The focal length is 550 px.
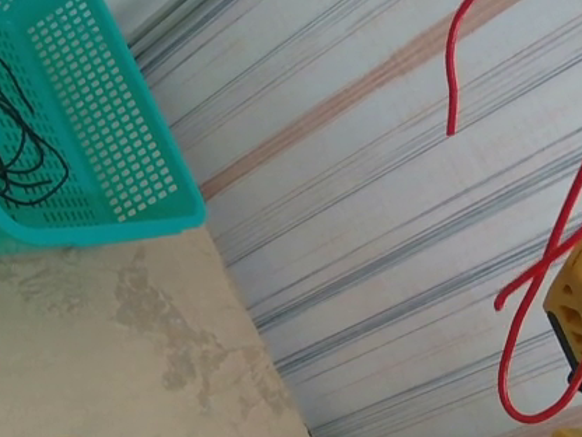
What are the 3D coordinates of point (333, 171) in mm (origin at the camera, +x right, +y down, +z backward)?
(62, -66, -789)

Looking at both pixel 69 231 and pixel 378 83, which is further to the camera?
pixel 378 83

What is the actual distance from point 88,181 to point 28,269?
0.149 m

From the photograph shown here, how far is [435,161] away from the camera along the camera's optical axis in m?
0.734

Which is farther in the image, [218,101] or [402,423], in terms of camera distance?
[218,101]

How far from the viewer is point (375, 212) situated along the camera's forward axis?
2.519 feet

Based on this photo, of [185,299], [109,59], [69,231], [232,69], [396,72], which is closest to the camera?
[69,231]

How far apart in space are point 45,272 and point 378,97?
0.480 metres

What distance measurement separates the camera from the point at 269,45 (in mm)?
817

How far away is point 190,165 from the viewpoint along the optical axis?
2.884ft

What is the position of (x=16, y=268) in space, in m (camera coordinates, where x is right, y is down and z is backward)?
(-0.243, 0.044, -0.486)

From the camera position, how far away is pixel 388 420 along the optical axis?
2.534 ft

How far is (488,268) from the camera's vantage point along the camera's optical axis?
713mm

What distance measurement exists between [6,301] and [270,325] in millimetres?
440

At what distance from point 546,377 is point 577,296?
0.598 metres

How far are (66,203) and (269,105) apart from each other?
353 mm

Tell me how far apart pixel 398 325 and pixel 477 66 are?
0.362 meters

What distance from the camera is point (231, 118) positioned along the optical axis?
2.780 feet

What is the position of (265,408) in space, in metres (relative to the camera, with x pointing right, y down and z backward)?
(-0.033, 0.245, -0.690)

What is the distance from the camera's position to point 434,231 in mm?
738

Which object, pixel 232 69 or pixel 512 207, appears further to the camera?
pixel 232 69

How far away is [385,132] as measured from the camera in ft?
2.488

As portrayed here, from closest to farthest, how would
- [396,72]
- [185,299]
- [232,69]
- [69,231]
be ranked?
[69,231] < [185,299] < [396,72] < [232,69]
